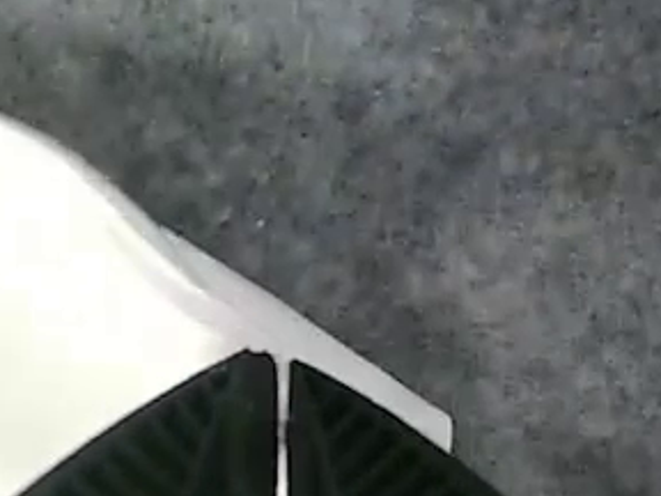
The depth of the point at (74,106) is 15.4 centimeters.
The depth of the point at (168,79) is 15.2 centimeters.
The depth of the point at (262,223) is 16.0 centimeters.
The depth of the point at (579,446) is 17.3 centimeters.
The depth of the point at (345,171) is 15.7 centimeters.
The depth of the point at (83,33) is 15.0 centimeters.
